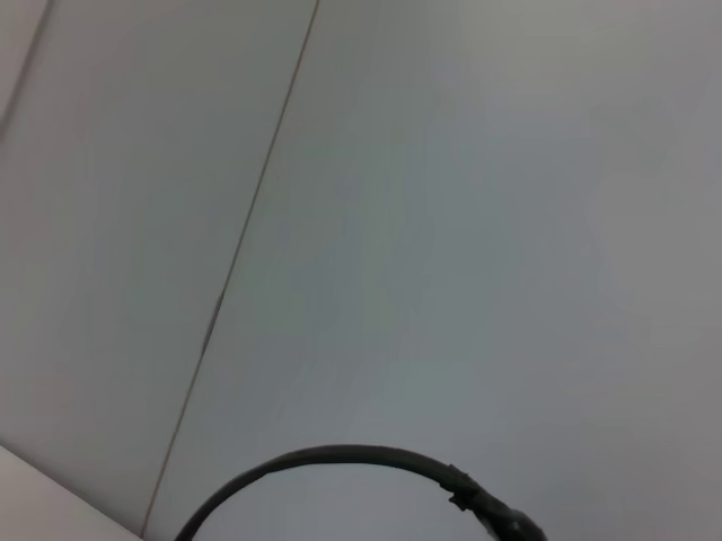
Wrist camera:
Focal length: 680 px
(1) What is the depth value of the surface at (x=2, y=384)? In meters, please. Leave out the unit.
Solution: 0.676
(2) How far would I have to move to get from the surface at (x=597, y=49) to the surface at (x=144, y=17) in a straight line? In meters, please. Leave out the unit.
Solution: 0.436
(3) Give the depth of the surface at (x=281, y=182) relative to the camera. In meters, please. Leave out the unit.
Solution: 0.559
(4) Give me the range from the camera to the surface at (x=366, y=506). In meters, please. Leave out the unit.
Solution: 0.473
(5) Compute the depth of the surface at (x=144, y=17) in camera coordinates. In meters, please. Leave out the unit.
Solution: 0.668
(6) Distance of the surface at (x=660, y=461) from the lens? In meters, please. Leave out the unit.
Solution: 0.395
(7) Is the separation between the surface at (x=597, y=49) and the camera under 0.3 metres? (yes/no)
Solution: No
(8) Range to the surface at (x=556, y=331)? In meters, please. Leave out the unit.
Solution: 0.435
